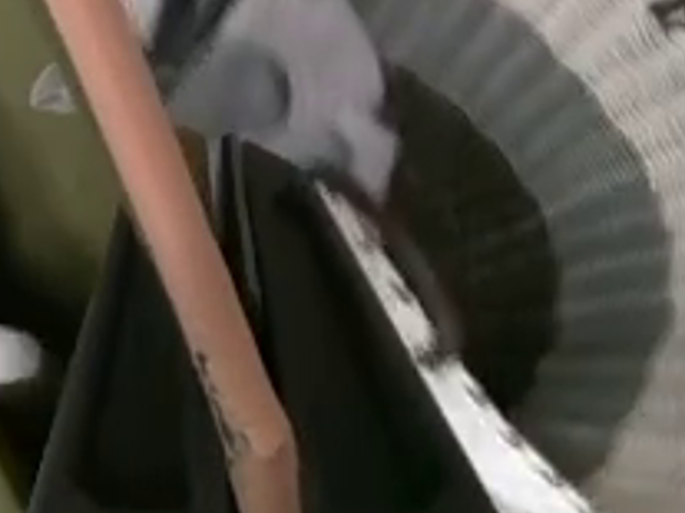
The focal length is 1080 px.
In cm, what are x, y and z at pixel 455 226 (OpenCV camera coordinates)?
(10.2, -3.0, 106.6)

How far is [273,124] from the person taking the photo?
59.6cm

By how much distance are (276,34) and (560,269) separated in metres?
0.50

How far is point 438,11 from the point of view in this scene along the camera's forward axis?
0.94 m

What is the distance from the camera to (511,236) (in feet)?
3.46

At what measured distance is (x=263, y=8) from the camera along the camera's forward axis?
66.0 cm

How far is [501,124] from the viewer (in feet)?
3.29

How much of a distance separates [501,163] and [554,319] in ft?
0.49

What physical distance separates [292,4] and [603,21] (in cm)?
30.0

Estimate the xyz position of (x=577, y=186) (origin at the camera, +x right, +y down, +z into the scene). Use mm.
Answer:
(197, -61, 981)

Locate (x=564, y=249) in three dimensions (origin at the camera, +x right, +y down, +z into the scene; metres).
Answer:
(0.193, -0.007, 1.025)

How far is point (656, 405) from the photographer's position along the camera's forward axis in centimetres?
86.3

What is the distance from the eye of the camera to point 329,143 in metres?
0.62

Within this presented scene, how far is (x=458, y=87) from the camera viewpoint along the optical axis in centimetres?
100.9

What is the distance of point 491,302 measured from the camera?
1067 mm
